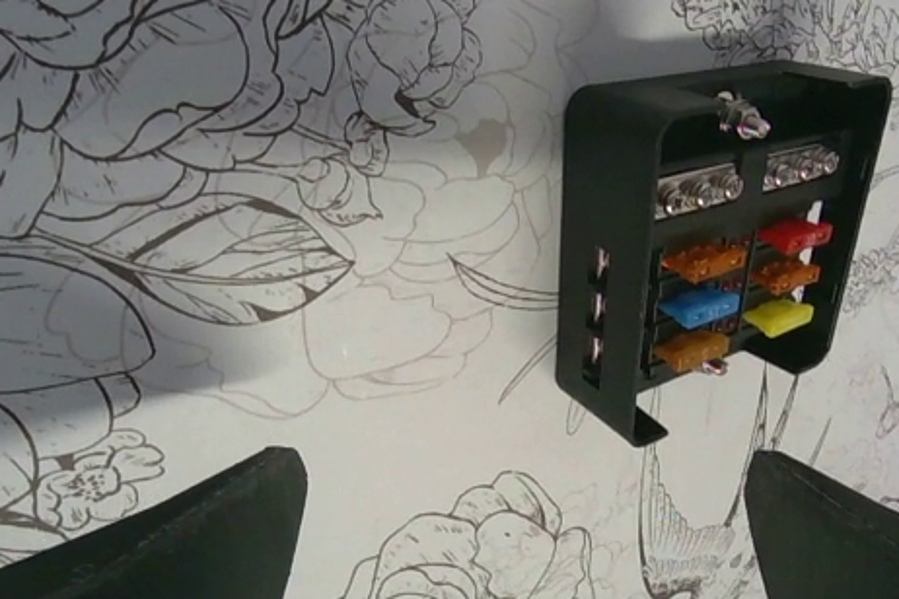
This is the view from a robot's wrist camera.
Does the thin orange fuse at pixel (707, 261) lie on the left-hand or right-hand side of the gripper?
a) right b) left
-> a
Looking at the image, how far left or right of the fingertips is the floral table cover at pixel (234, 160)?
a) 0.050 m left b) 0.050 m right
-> a
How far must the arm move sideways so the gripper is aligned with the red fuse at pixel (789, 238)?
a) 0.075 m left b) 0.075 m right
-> b
